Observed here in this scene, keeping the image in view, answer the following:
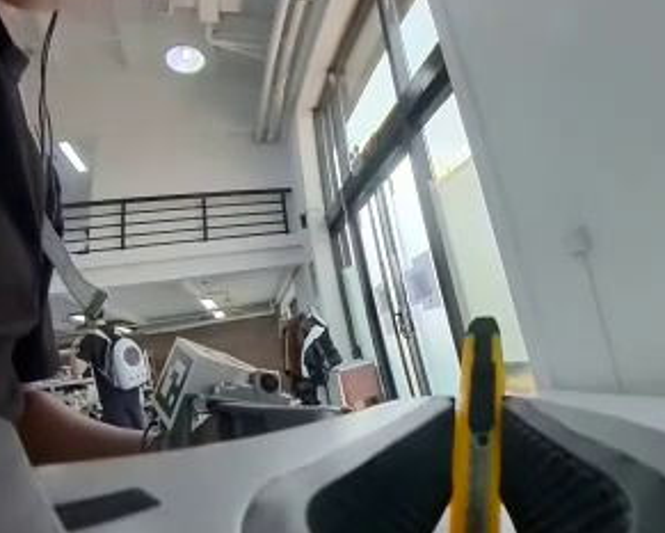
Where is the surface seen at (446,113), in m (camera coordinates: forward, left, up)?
(2.130, -0.727, 1.058)

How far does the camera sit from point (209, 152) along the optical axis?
617.6cm

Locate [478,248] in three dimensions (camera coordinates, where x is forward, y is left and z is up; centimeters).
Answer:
(199.4, -88.7, 10.4)

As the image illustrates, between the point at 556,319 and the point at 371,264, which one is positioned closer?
the point at 556,319

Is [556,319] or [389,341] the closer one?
[556,319]

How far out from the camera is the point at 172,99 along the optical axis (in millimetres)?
6095

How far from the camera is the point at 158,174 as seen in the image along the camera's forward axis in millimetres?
5945

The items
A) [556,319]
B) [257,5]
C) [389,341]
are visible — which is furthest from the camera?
[257,5]

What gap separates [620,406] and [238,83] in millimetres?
7220

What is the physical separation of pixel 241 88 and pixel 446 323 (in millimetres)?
5979

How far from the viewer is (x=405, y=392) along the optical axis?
3347 mm

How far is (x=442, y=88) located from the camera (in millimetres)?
2068

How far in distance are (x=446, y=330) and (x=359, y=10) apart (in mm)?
3776

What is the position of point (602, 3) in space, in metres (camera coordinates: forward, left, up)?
(0.644, -0.752, 0.826)

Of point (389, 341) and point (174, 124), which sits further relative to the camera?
point (174, 124)

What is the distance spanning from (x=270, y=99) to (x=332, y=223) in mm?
2500

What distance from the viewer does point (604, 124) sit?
747 millimetres

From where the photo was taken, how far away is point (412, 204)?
2720mm

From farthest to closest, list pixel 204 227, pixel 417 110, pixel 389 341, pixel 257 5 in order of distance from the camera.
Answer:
pixel 204 227
pixel 257 5
pixel 389 341
pixel 417 110

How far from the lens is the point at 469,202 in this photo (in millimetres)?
2012

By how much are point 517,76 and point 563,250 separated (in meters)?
0.715

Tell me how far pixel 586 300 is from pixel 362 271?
310.6 cm

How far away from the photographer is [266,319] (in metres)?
7.824
